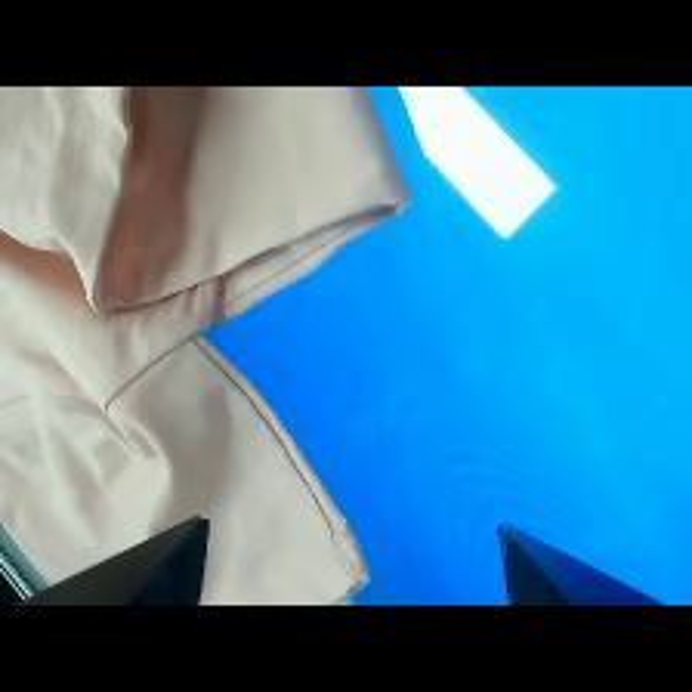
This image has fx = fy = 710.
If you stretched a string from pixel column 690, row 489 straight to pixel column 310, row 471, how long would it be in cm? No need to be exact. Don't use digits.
thirteen centimetres

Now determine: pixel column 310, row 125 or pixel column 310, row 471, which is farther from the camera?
pixel column 310, row 471

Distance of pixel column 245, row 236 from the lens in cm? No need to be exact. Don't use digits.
twenty-six centimetres

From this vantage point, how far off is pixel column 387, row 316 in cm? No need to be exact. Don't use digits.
twenty-five centimetres

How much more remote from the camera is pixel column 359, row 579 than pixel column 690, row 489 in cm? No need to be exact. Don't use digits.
seven centimetres

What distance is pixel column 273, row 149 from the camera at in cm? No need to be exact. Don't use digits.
twenty-four centimetres

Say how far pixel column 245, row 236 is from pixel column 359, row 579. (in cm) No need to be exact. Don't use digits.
fourteen centimetres

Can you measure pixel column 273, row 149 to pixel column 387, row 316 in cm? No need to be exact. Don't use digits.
seven centimetres

